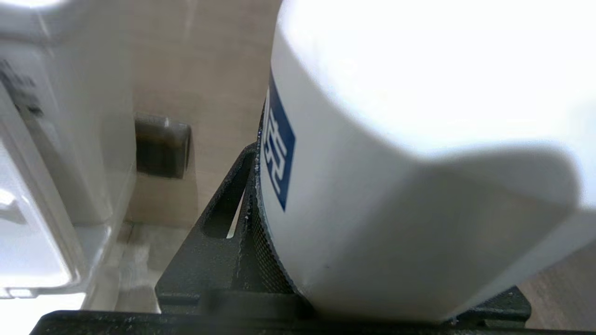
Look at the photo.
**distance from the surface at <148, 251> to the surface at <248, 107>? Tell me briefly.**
approx 54.9 cm

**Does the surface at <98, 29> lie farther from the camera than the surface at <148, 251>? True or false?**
False.

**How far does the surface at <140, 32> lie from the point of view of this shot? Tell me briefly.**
Its depth is about 45.1 cm.

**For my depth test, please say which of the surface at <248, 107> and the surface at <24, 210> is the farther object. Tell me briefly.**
The surface at <248, 107> is deeper.

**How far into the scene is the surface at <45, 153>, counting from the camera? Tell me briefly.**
The surface at <45, 153> sits about 27.1 cm away.

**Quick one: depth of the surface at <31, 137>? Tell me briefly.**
It's about 25.4 cm away.

